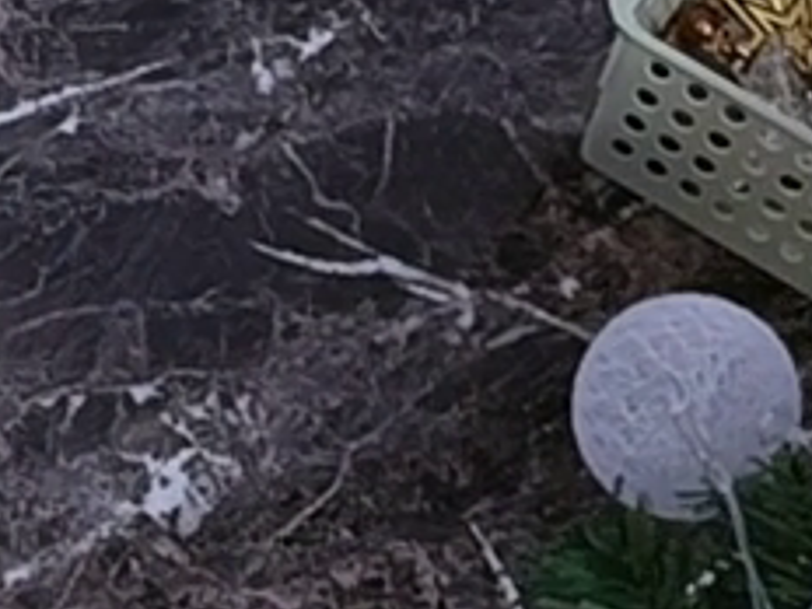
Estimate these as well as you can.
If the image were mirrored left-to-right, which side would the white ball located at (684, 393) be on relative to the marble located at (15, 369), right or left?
Left.
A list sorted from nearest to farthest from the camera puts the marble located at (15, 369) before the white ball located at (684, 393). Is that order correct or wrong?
Wrong.
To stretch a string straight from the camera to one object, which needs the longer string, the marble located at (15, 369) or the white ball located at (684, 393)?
The marble.
